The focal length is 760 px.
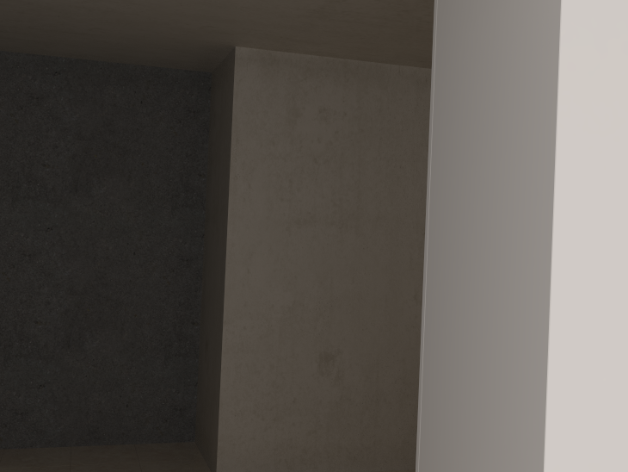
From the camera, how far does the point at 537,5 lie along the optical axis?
5.47 feet

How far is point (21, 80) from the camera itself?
4790 mm

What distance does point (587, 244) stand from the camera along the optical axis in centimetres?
161

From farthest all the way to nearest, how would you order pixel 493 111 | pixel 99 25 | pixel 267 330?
pixel 267 330 → pixel 99 25 → pixel 493 111

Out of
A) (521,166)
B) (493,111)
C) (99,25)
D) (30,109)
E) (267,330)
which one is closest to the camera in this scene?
(521,166)

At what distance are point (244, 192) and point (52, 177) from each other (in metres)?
1.35

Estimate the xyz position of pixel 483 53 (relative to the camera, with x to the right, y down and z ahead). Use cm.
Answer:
(42, -45, 188)

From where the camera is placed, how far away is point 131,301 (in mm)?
5024

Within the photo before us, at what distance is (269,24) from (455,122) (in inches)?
84.0

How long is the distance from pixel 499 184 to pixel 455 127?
0.92ft

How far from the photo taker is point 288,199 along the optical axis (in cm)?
450

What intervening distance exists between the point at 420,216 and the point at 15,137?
102 inches

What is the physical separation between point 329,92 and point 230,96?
60cm

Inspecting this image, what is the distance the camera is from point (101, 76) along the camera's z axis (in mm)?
4939

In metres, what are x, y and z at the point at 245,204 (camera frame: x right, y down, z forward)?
(-0.40, -0.18, 4.43)

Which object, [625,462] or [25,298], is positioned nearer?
[625,462]

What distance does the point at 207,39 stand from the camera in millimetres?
4253

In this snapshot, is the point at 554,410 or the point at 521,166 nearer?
the point at 554,410

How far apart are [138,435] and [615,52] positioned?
13.9ft

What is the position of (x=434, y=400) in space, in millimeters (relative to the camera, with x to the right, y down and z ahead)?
(324, 442, 2061)

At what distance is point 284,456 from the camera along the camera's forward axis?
4.52 metres

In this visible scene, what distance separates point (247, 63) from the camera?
4.42 meters

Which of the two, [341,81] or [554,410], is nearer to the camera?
[554,410]
